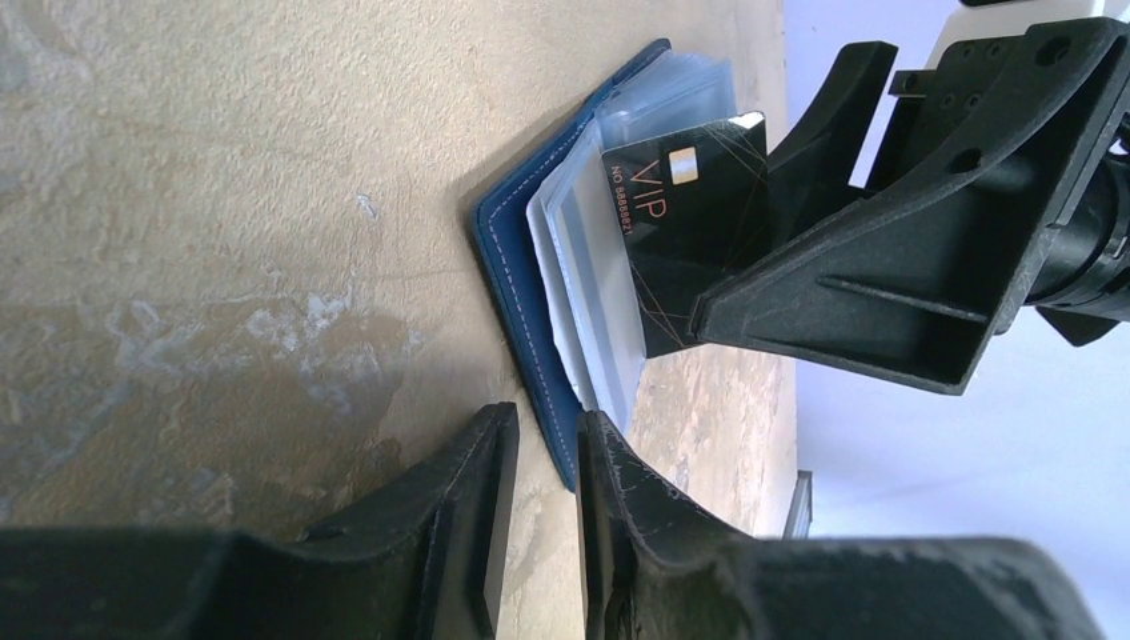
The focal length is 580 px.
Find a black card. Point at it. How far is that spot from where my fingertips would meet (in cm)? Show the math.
Where the fingertips would meet: at (544, 417), depth ≈ 14.8 cm
Black card: at (688, 174), depth ≈ 19.2 cm
Ahead = object depth − fingertip depth = 19.2 − 14.8 = 4.4 cm
Right of the fingertips ≈ 4.6 cm
Down from the fingertips ≈ -7.4 cm
Distance = √(ahead² + right² + down²) = √(4.4² + 4.6² + (-7.4)²) = 9.8 cm
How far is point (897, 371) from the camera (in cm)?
16.7
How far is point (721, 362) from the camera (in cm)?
35.5
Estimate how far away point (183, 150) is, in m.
0.085
